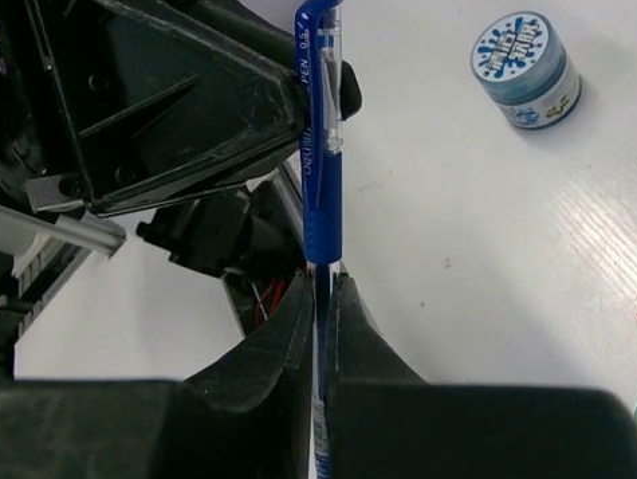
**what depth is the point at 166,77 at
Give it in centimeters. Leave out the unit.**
14.6

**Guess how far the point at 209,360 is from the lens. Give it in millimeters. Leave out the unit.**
583

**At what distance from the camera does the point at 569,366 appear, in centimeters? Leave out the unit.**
34.4

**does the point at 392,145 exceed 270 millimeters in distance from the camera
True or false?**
true

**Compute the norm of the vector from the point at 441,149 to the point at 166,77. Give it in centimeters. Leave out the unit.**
36.4

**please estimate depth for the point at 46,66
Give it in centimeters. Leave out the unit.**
17.0

